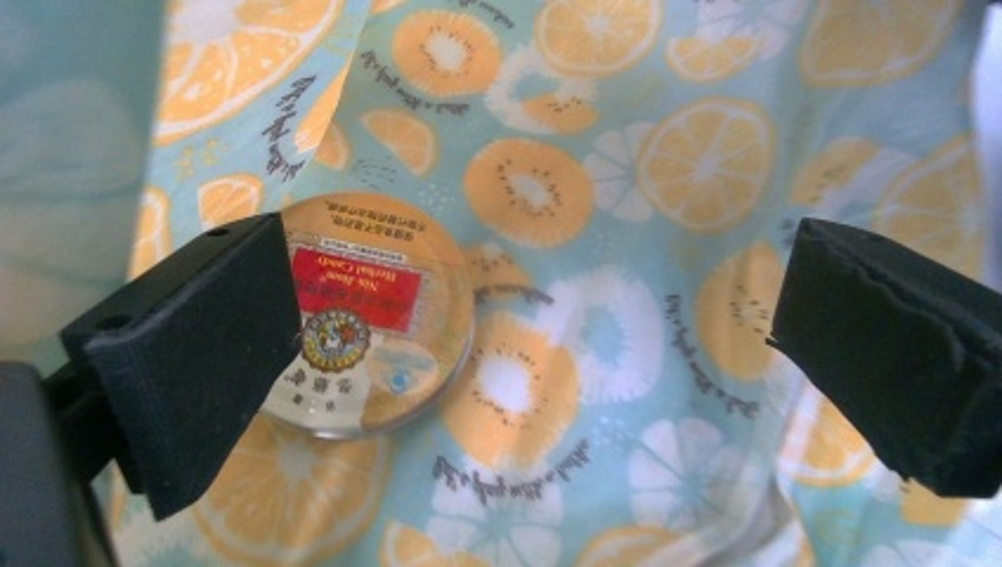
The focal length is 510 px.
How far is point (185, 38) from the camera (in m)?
0.194
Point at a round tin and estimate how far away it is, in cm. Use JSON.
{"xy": [384, 291], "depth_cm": 14.4}
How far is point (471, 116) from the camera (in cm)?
20.2
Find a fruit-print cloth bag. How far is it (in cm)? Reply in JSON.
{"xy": [620, 135], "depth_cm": 20.1}
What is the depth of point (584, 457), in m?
0.156
